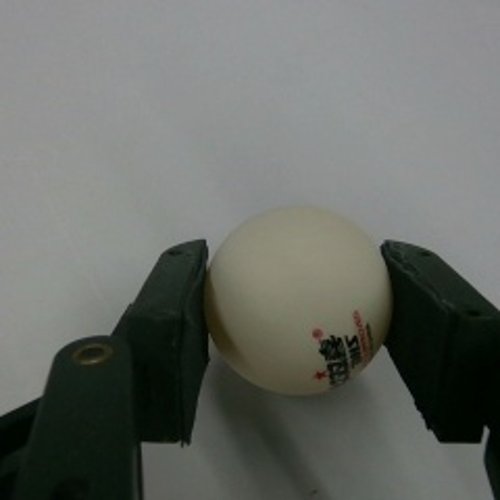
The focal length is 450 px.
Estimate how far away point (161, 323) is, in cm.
6.7
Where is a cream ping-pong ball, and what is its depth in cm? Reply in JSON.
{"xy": [298, 296], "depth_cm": 6.8}
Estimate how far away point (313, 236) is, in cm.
7.4
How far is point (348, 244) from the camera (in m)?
0.075
